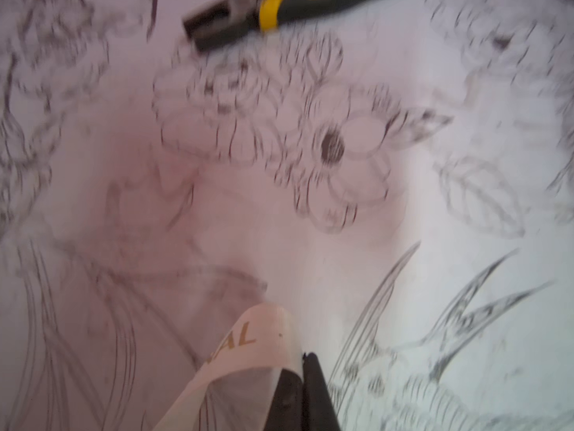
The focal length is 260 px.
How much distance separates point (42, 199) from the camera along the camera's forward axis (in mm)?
161

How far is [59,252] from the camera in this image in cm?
15.1

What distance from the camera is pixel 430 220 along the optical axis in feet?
0.486

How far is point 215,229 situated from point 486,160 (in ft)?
0.558

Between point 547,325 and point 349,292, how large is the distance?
0.103m

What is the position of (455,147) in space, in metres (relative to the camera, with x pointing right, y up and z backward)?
(0.107, 0.040, -0.162)

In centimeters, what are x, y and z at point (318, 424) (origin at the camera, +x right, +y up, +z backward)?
(0.7, -4.6, -6.2)

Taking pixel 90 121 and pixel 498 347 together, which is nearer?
pixel 498 347

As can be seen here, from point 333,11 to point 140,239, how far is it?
20.0 cm

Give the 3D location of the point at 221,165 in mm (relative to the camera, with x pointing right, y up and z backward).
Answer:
(-39, 29, -164)

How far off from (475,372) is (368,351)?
0.053 meters

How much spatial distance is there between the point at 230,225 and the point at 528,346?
0.542ft

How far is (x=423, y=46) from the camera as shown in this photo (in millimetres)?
189

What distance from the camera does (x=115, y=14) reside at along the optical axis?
208mm

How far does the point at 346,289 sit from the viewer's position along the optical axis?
0.138 m

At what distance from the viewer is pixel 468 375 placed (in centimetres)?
12.3

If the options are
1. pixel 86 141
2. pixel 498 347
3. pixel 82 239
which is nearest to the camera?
pixel 498 347

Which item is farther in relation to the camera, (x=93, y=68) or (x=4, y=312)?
(x=93, y=68)

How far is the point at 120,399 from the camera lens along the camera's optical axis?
5.01 inches

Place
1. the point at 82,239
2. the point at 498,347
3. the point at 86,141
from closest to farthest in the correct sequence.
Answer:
the point at 498,347 < the point at 82,239 < the point at 86,141

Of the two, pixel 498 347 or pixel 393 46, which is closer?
pixel 498 347

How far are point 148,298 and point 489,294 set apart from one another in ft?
0.589

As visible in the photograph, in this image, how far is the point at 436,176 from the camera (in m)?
0.156
